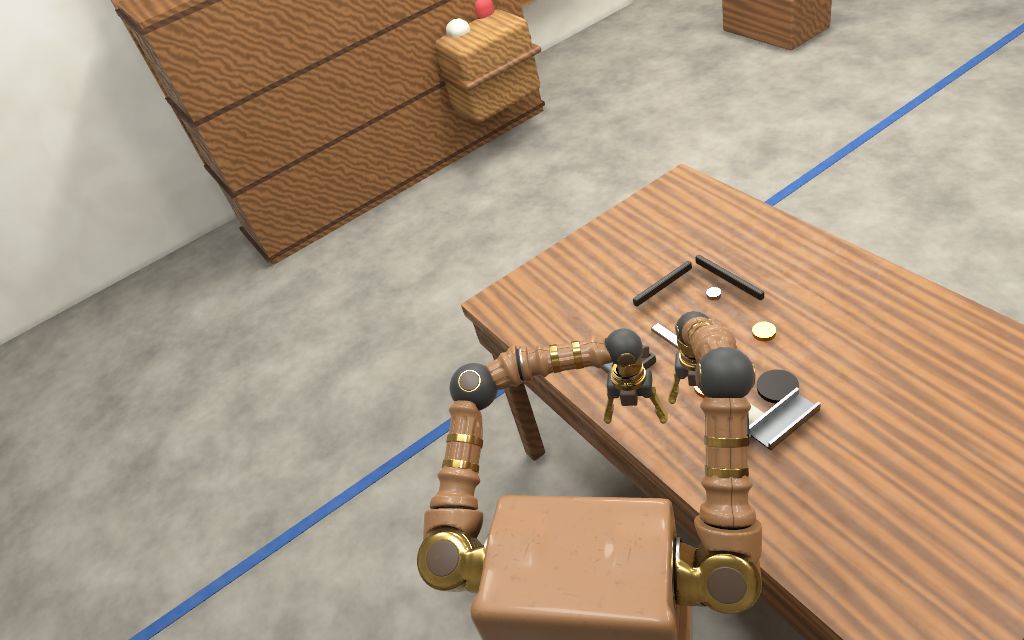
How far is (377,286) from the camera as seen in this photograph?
12.773ft

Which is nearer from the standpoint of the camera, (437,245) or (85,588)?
(85,588)

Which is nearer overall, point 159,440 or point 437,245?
point 159,440

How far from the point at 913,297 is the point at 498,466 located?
5.037 ft

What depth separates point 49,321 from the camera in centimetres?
430.6

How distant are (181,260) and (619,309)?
10.167 feet

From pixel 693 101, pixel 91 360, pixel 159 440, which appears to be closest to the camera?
pixel 159 440

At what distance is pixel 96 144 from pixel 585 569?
380.9 centimetres

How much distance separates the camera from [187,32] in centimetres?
344.0

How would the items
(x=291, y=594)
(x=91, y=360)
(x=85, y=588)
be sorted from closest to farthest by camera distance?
(x=291, y=594), (x=85, y=588), (x=91, y=360)

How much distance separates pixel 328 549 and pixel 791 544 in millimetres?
1761

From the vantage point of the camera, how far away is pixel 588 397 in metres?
2.069

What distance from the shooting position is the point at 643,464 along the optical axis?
188.3 centimetres

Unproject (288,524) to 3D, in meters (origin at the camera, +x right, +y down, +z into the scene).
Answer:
(-0.841, 0.770, 2.966)

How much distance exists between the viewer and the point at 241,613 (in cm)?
273.5

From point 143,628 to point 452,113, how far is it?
115.82 inches

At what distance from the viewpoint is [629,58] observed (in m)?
5.020

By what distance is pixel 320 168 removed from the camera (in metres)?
4.113

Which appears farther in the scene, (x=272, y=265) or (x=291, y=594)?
(x=272, y=265)

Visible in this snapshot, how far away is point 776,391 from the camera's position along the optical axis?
193.4 cm

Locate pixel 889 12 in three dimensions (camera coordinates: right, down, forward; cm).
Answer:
(226.2, -184.3, 472.1)

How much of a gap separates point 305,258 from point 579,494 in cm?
217.0

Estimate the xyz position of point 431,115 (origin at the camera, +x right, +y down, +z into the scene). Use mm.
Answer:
(-444, -1127, 4344)
